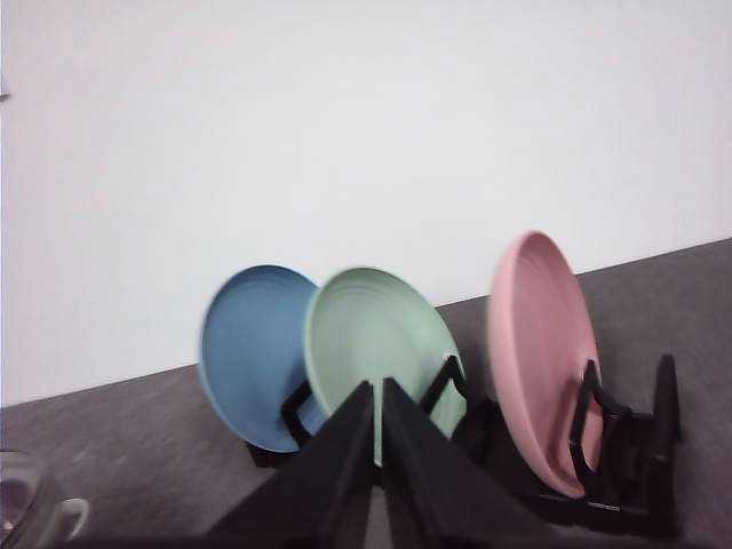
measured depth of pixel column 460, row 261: 778 mm
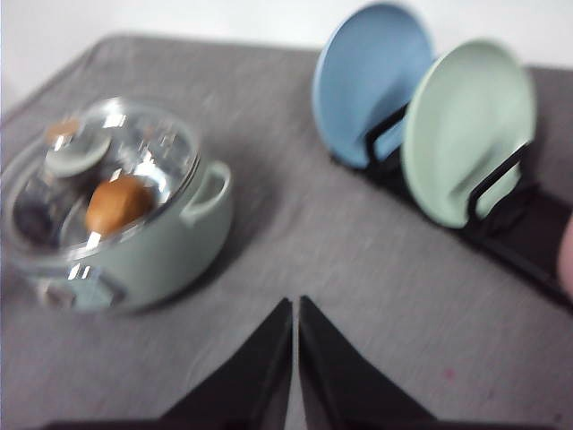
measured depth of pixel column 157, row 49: 909 mm
